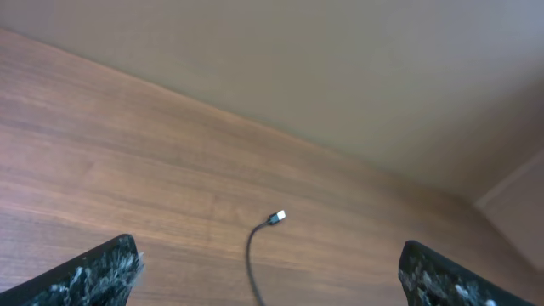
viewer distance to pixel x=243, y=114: 66.5 centimeters.
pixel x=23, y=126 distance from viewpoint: 34.5 centimeters.
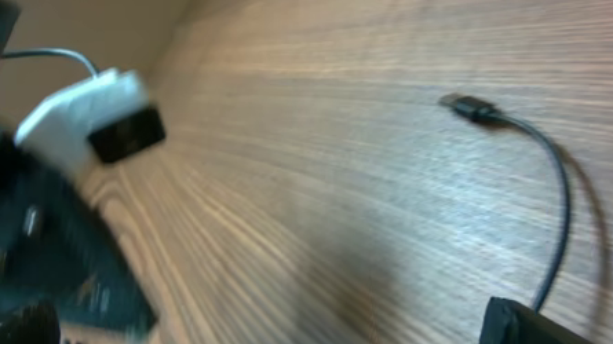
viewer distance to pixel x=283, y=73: 43.0 centimeters.
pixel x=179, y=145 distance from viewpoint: 54.4 centimeters.
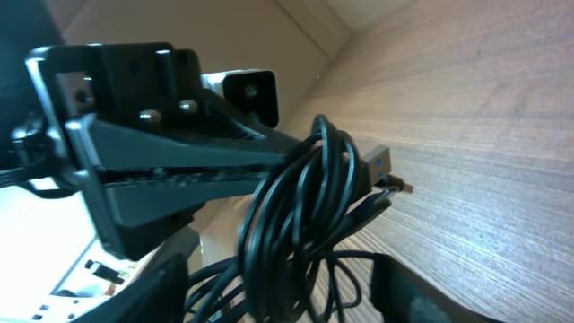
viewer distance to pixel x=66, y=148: 12.2 centimeters.
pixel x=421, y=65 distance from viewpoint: 47.5 centimeters.
